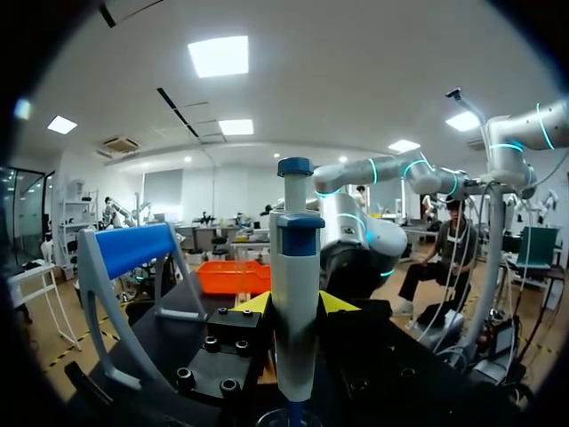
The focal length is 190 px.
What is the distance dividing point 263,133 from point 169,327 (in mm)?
3716

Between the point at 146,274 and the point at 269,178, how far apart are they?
3.88 m

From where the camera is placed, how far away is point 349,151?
4.23 m

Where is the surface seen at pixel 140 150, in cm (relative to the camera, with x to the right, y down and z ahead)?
(-357.3, -168.7, 309.2)

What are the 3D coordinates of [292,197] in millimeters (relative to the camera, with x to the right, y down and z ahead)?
(0, -13, 92)

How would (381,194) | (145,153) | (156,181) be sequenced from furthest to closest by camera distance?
(381,194)
(156,181)
(145,153)

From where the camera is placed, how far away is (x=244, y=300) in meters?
0.41

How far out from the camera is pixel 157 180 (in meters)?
4.70

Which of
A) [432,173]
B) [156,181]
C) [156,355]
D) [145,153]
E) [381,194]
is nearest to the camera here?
[156,355]

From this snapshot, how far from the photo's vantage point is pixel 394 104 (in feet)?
6.87

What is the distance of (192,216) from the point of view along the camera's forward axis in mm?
4743

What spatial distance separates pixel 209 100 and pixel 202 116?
1.639ft

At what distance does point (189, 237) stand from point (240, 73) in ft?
14.93

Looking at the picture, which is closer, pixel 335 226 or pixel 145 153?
pixel 335 226

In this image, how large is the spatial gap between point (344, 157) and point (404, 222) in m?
2.42

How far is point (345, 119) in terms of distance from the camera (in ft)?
9.33

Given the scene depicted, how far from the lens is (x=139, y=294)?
1681 mm

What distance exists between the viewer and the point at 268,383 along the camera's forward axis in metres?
0.22

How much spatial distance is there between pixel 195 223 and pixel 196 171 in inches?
62.72

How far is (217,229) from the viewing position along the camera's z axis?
4174mm

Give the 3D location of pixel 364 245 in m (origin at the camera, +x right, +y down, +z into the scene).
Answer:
(0.122, 0.040, 0.308)

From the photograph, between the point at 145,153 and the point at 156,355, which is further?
the point at 145,153

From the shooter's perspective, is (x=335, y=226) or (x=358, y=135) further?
(x=358, y=135)
